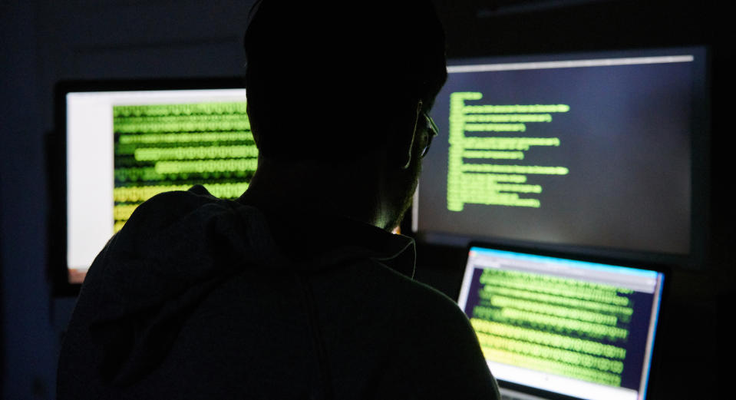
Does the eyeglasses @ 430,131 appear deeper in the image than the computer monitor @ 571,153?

no

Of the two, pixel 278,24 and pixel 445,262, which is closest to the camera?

pixel 278,24

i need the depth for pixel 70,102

116.2 cm

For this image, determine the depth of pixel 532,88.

106.8 cm

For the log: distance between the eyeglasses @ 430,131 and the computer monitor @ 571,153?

31.6 cm

